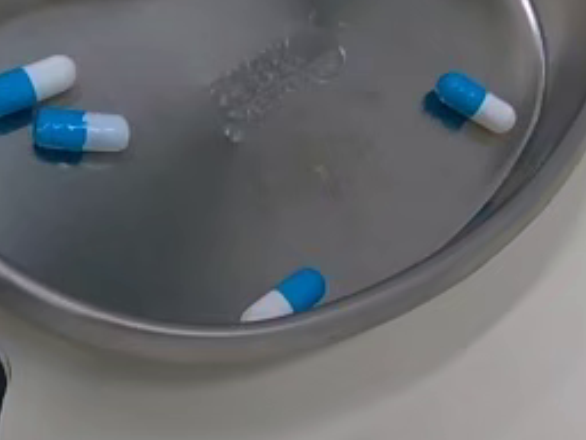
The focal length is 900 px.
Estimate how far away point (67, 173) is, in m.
0.18
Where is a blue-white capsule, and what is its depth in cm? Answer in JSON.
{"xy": [60, 129], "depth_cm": 17.7}
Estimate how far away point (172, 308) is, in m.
0.17
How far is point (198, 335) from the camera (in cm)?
14.6
